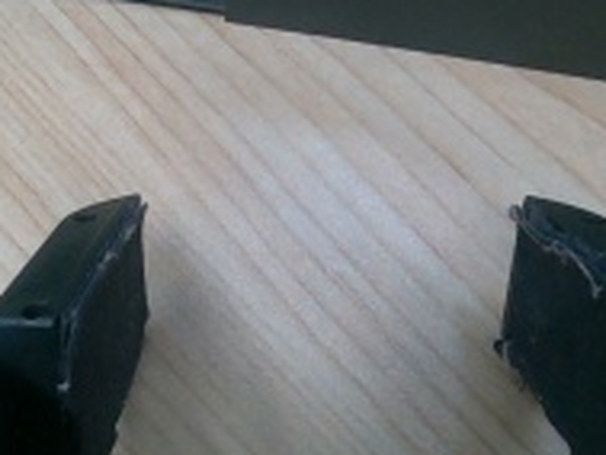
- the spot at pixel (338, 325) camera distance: 11 centimeters
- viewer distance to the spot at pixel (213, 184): 12 centimeters
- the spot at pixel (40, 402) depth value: 6 centimeters
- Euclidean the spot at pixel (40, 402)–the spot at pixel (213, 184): 6 centimeters
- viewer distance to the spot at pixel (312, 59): 14 centimeters
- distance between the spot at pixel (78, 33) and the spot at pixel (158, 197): 4 centimeters
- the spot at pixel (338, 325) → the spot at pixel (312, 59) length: 6 centimeters
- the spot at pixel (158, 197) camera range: 12 centimeters
